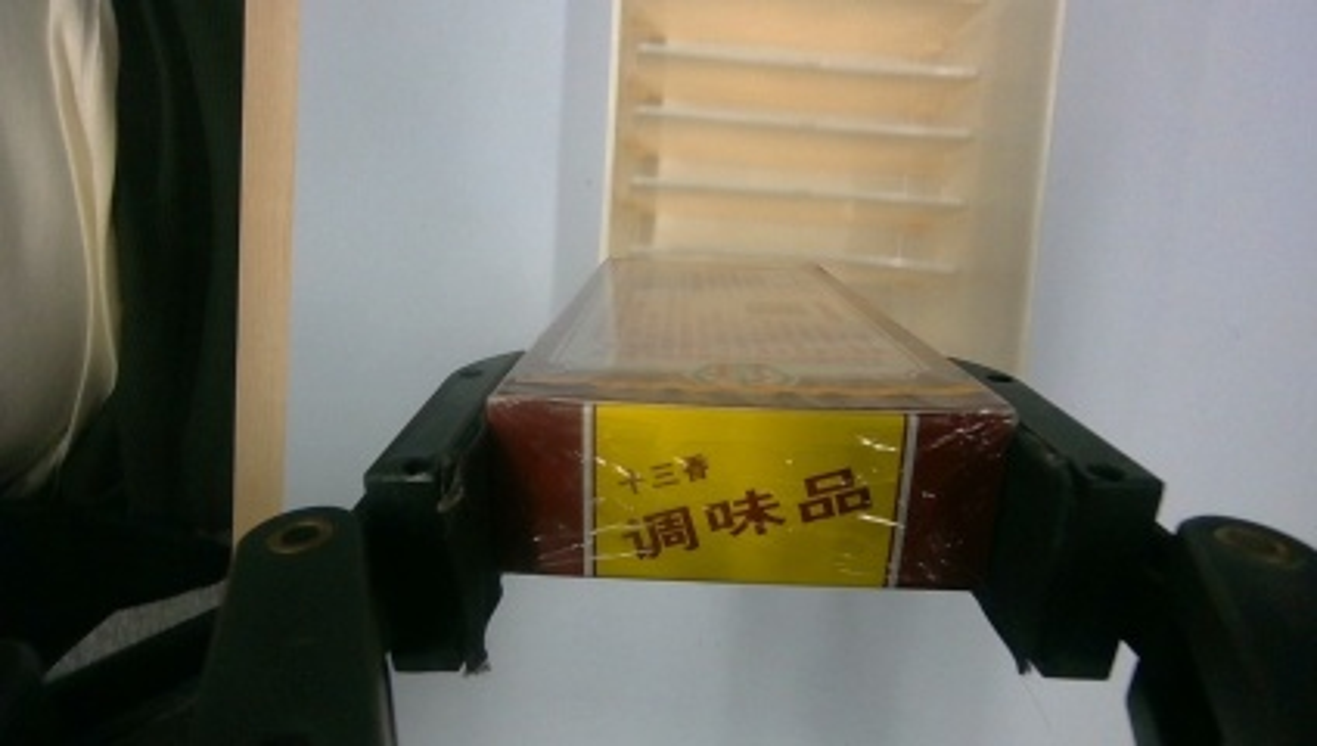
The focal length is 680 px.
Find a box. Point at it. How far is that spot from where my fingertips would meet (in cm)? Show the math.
Where the fingertips would meet: at (710, 411), depth ≈ 11.2 cm
Box: at (747, 442), depth ≈ 7.6 cm
Forward = object depth - fingertip depth = 7.6 - 11.2 = -3.6 cm
Right of the fingertips ≈ 0.1 cm
Down from the fingertips ≈ 0.1 cm
Distance = √(forward² + right² + down²) = √((-3.6)² + 0.1² + 0.1²) = 3.6 cm
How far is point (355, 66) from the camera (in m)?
0.295
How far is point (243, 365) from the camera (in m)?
0.322
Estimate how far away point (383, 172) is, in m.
0.301
